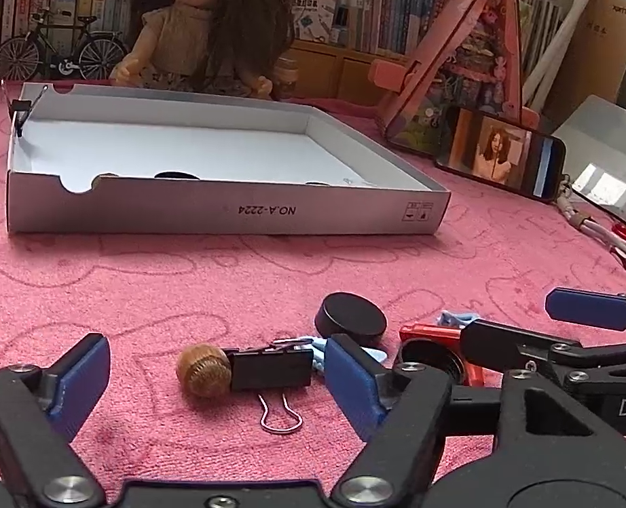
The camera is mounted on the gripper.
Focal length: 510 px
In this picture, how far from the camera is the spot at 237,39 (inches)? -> 20.7
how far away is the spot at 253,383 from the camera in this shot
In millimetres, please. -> 189
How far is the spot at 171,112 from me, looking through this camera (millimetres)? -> 465
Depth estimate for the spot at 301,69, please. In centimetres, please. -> 68.7
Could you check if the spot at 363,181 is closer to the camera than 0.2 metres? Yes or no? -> No
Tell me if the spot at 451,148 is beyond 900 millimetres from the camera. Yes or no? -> No
